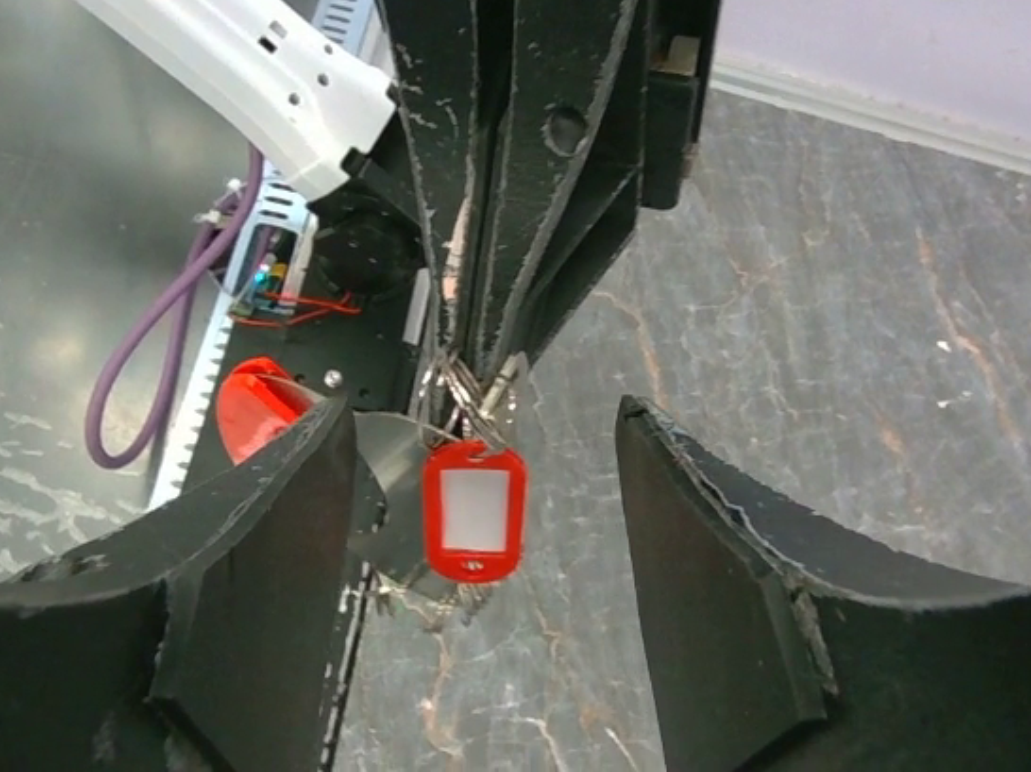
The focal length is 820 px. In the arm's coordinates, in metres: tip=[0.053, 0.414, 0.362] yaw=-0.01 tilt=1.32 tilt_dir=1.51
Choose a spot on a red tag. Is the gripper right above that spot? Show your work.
Red tag: at (473, 487)
Spot straight below the gripper: (460, 453)
Offset right in the picture: about 0.003 m
Offset up in the picture: about -0.007 m
Picture right, in the arm's axes = (cos(yaw), sin(yaw)) = (cos(-0.01), sin(-0.01)) = (1.000, -0.010)
Picture up, in the arm's axes = (-sin(yaw), cos(yaw)) = (0.010, 1.000)
Move = offset right * picture right + offset up * picture up = 0.003 * (1.000, -0.010) + (-0.007) * (0.010, 1.000) = (0.003, -0.007) m
Goal = tip + move = (0.053, 0.414) + (0.003, -0.007) = (0.056, 0.407) m
Distance to move = sqrt(0.003^2 + (-0.007)^2) = 0.008 m
Lined up (within 0.02 m)? 0.008 < 0.02, so yes
